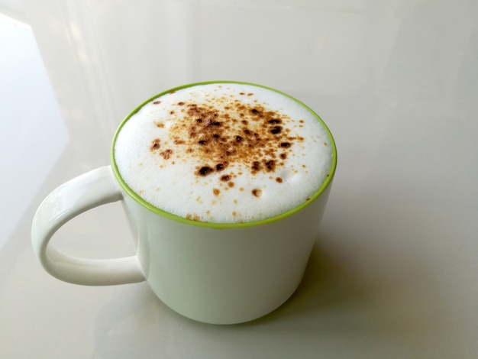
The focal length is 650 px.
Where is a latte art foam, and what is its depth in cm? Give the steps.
Position in the image: (223, 153)
Endpoints: (114, 151), (331, 154)
Apparent span = √((331 − 114)² + (154 − 151)²) = 217 px
Real span ≈ 8.8 cm
Distance from the camera = focal length × real span / apparent span = 650 × 8.8 / 217 = 26.4 cm
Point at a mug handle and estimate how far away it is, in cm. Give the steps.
Position in the image: (68, 210)
Endpoints: (68, 181), (92, 285)
Apparent span = √((92 − 68)² + (285 − 181)²) = 107 px
Real span ≈ 4.3 cm
Distance from the camera = focal length × real span / apparent span = 650 × 4.3 / 107 = 26.1 cm
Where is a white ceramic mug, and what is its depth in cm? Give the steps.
Position in the image: (188, 250)
Endpoints: (32, 230), (305, 266)
Apparent span = √((305 − 32)² + (266 − 230)²) = 275 px
Real span ≈ 11.0 cm
Distance from the camera = focal length × real span / apparent span = 650 × 11.0 / 275 = 26.0 cm
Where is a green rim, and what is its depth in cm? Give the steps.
Position in the image: (221, 224)
Endpoints: (112, 168), (334, 168)
Apparent span = 334 − 112 = 222 px
Real span ≈ 8.5 cm
Distance from the camera = focal length × real span / apparent span = 650 × 8.5 / 222 = 24.9 cm
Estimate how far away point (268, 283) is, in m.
0.270
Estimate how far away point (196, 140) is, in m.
0.268
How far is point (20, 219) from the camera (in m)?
0.339
